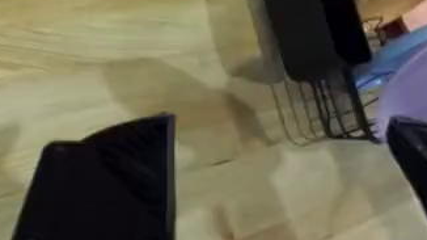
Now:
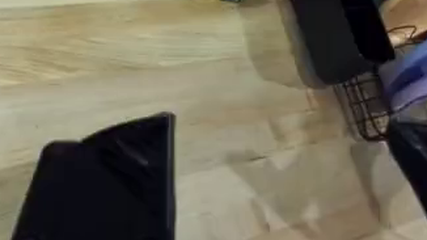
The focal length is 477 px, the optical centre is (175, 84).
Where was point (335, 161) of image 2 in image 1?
[299, 161]
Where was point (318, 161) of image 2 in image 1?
[283, 162]
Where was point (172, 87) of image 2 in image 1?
[131, 84]
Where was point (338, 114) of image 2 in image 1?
[301, 110]
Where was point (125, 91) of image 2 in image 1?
[77, 90]
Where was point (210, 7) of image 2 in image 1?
out of view
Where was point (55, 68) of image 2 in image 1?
out of view
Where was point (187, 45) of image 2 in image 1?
[148, 35]
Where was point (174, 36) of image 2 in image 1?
[134, 25]
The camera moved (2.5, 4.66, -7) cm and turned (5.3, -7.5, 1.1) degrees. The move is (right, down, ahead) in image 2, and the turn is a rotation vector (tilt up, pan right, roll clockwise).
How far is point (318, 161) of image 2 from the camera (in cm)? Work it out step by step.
Match in image 1: (283, 162)
Lens distortion: small
Corrected for the turn = (283, 162) rotated by (-5.3, 7.5, -1.1) degrees = (356, 209)
Disparity in y = 209 - 161 = 48 px
Pixels from centre = 209 - 84 = 125 px
Depth = (focal length * move down - pixels from centre * move ahead) / disparity = (477 * 4.66 - 125 * (-7)) / 48 = (2222.82 - (-875)) / 48 = 3097.82 / 48 = 64.5 cm
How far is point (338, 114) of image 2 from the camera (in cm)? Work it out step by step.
Match in image 1: (301, 110)
Lens distortion: small
Corrected for the turn = (301, 110) rotated by (-5.3, 7.5, -1.1) degrees = (373, 154)
Disparity in y = 154 - 114 = 40 px
Pixels from centre = 154 - 84 = 70 px
Depth = (focal length * move down - pixels from centre * move ahead) / disparity = (477 * 4.66 - 70 * (-7)) / 40 = (2222.82 - (-490)) / 40 = 2712.82 / 40 = 67.8 cm
